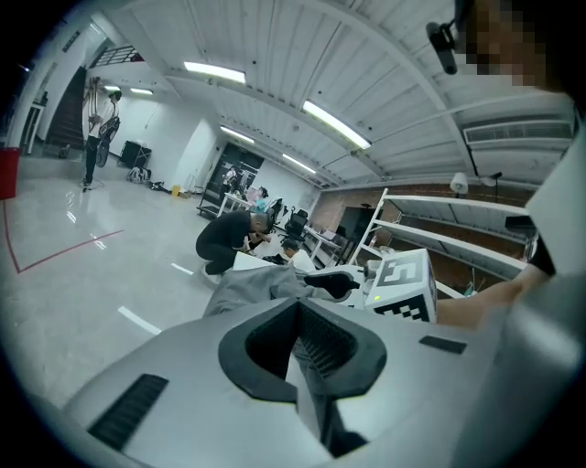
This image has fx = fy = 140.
I need to know which is nearer the camera, the spot at [419, 243] or the garment seen at [253, 283]. the garment seen at [253, 283]
In this picture, how far from the camera is the spot at [297, 139]? Roughly is fine. 11 feet
What's the extra depth of the spot at [276, 249] beyond the spot at [358, 121]? Roughly is fine. 5 feet
Estimate the camera's range to the spot at [316, 264]. Roughly is fine. 12 feet
How much distance lies between the spot at [419, 243] and the garment seen at [253, 283], point to point? Roughly is fine. 8 feet
How far is the spot at [271, 126] from where the picture was taken? Roughly is fine. 11 feet
the depth at the spot at [274, 173]? Roughly is fine. 17 feet
